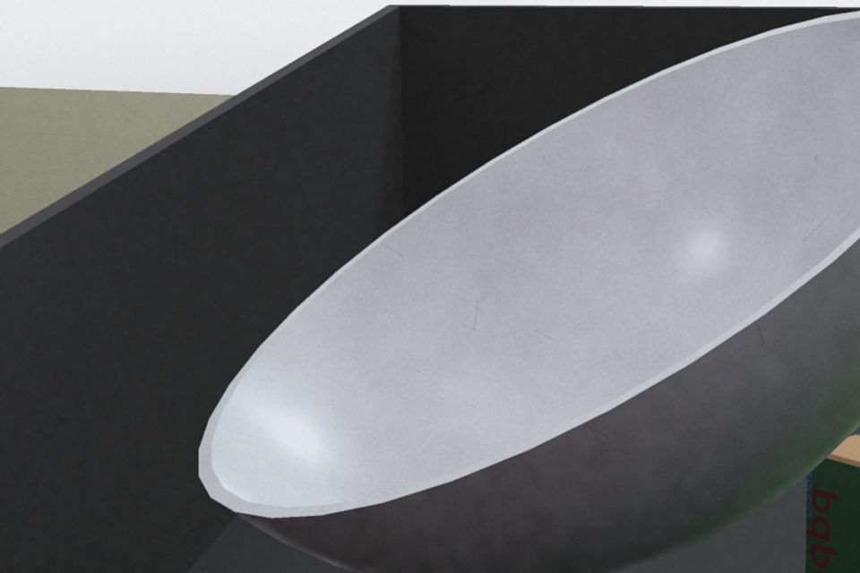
**closer to camera: the point at x=175, y=198 or the point at x=568, y=124?**
point at x=568, y=124

**Find the distance between the bowl at x=575, y=328 and the camera. Give it in meters. Leave out the unit.**
0.547

**Could you check if the point at x=345, y=423 is closer to the camera than 1 metre? True or false?**
True

**Estimate depth: the point at x=331, y=330. Give it in meters. Leave out the unit.**
0.540

**depth of the point at x=564, y=112
Give it in meters. Leave out the unit.**
0.902

**quick q: the point at x=826, y=355 farther from cam than the point at x=273, y=479? True or false?**
False

**In the actual world, the bowl at x=575, y=328 is how far from the point at x=826, y=355? Give it in meters. Leave out the unit.**
0.137

